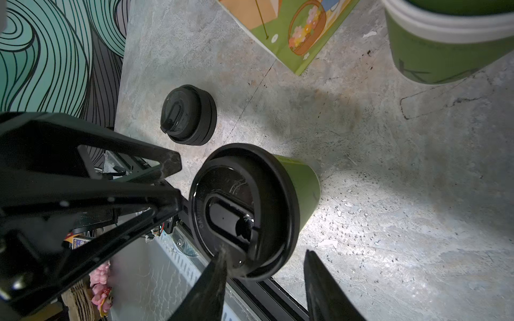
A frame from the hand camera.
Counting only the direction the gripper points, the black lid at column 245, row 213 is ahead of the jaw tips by 2 cm.
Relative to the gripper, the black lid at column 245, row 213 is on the left.
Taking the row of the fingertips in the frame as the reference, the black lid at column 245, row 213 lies above it.
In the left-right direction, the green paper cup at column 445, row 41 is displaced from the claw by 8 cm to the right.
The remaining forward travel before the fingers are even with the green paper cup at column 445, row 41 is 3 cm.
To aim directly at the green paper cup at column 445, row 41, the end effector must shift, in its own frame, up.
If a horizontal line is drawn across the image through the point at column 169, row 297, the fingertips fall above it.
